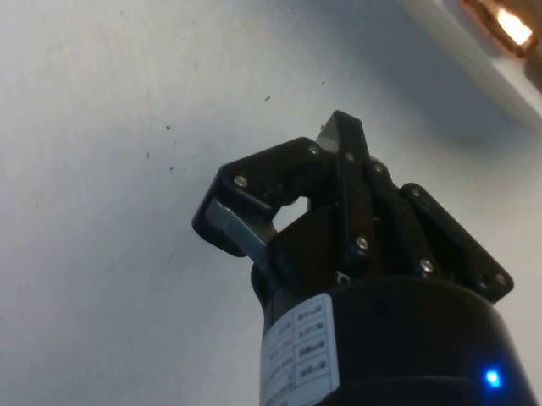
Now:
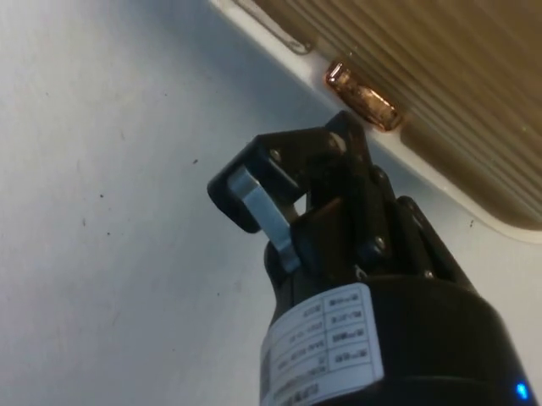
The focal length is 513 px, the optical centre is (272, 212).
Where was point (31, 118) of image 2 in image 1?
[103, 38]
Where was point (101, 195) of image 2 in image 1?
[167, 127]
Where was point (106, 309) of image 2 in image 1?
[162, 247]
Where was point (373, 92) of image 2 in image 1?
[511, 13]
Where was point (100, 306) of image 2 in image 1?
[157, 244]
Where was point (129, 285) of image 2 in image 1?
[187, 225]
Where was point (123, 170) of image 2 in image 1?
[192, 102]
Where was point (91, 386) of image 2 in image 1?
[140, 325]
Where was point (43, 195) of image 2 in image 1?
[109, 123]
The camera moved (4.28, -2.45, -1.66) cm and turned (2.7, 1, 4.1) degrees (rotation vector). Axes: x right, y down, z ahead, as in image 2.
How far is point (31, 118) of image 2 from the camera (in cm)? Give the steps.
In image 1: (103, 38)
Lens distortion: small
Corrected for the turn = (103, 38) rotated by (-2.7, -1, -4.1) degrees = (84, 76)
Shift in x = 84 - 31 = 53 px
Pixels from centre = 84 - 272 = -188 px
Depth = (focal length · move right - pixels from centre · move ahead) / shift = (513 · 4.28 - (-188) · (-1.66)) / 53 = (2195.64 - 312.08) / 53 = 1883.56 / 53 = 35.5 cm
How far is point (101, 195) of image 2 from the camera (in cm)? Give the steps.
In image 1: (167, 127)
Lens distortion: small
Corrected for the turn = (167, 127) rotated by (-2.7, -1, -4.1) degrees = (153, 159)
Shift in x = 153 - 101 = 52 px
Pixels from centre = 153 - 272 = -119 px
Depth = (focal length · move right - pixels from centre · move ahead) / shift = (513 · 4.28 - (-119) · (-1.66)) / 52 = (2195.64 - 197.54) / 52 = 1998.1 / 52 = 38.4 cm
